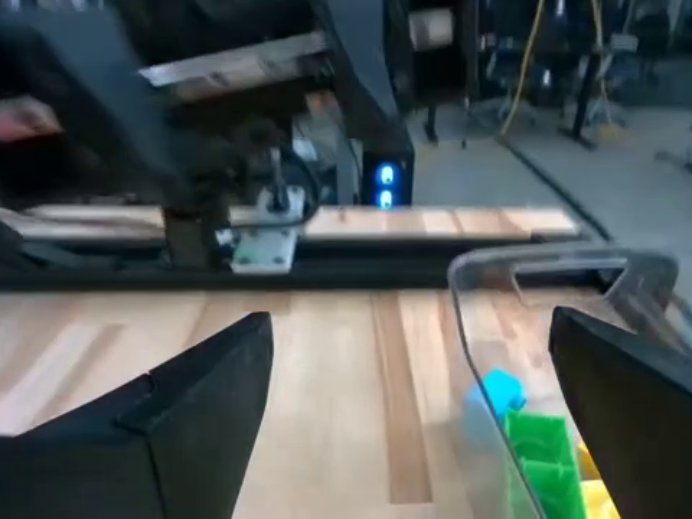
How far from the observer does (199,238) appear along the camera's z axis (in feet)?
1.309

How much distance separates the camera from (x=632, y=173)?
10.359ft

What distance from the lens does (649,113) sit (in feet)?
14.613

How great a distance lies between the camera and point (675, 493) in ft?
0.219

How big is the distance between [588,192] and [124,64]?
3.142 metres

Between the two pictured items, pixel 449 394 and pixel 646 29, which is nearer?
pixel 449 394

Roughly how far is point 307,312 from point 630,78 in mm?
4789

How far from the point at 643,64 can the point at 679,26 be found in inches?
15.42

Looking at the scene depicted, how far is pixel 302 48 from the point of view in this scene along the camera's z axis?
6.58 inches

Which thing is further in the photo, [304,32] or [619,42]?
[619,42]

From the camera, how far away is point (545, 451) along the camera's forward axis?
0.733ft

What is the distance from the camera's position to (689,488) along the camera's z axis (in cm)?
6.4

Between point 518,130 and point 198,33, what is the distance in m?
4.377

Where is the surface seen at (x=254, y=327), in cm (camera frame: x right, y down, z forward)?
(-1.8, 1.4, 9.6)

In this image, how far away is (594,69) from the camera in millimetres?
3745

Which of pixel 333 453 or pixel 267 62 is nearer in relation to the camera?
pixel 267 62

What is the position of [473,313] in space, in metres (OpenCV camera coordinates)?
(0.106, 0.045, 0.385)
